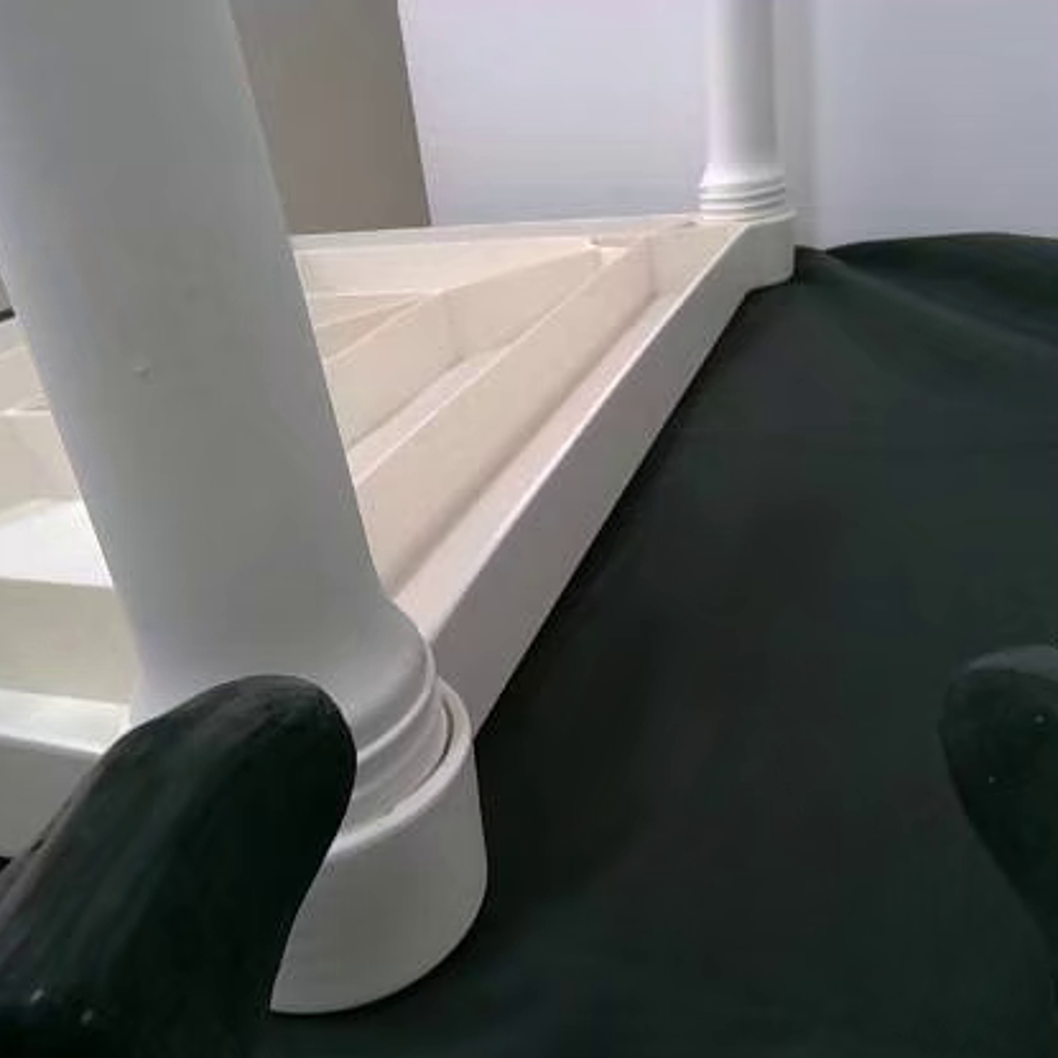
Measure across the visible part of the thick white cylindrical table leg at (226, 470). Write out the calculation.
True span ≈ 3.6 cm
Edges: (89, 516), (338, 433)
Span in pixels = sqrt((338 - 89)^2 + (516 - 433)^2) = 262 px
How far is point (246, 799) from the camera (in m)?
0.078
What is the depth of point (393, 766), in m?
0.158
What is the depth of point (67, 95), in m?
0.119
